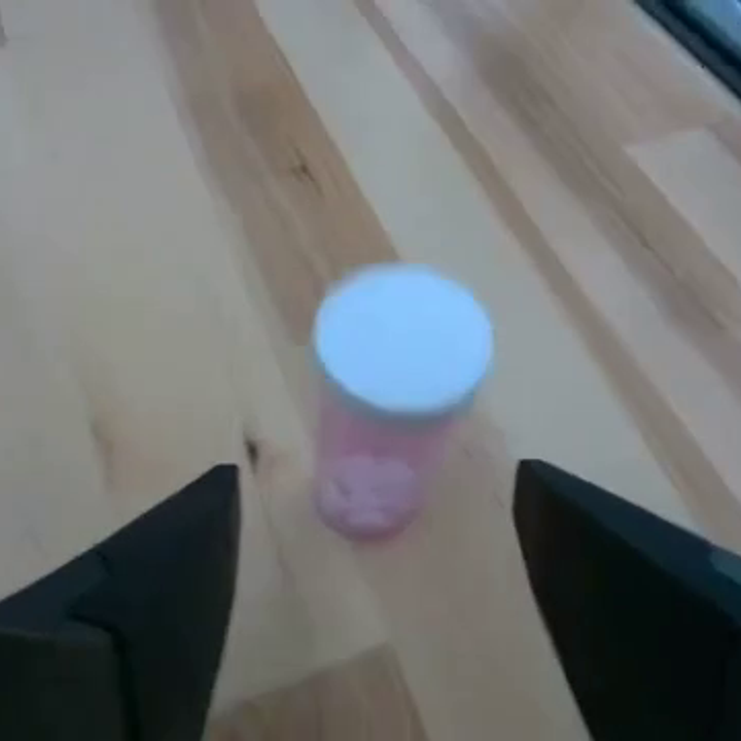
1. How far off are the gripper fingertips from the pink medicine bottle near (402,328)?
0.028 metres.
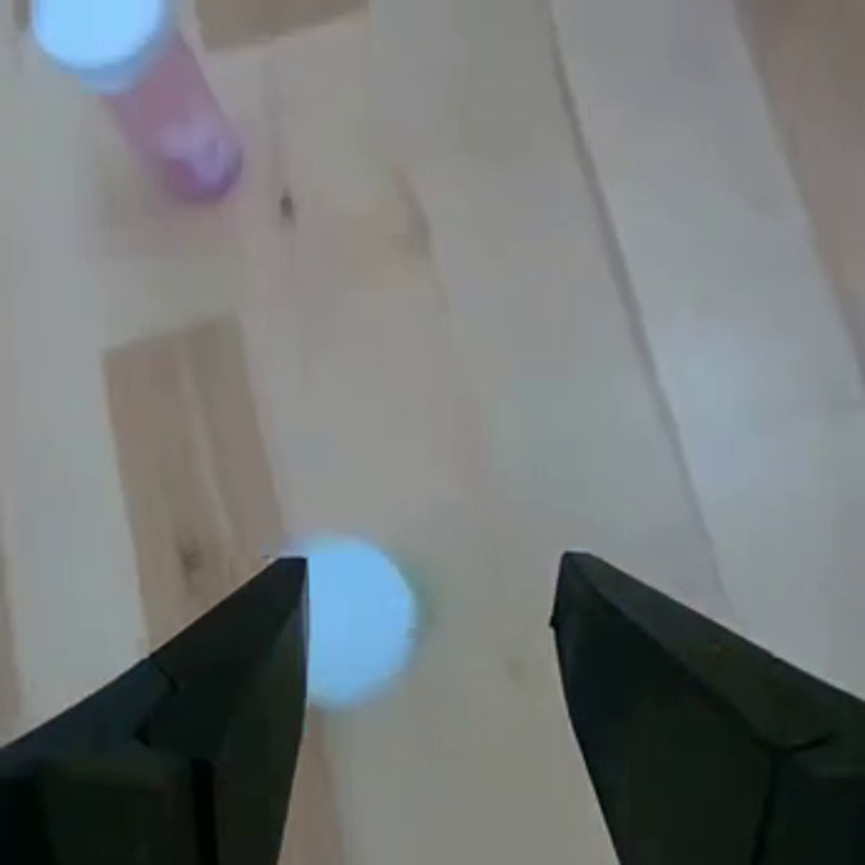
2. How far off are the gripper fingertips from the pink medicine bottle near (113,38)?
0.122 metres.
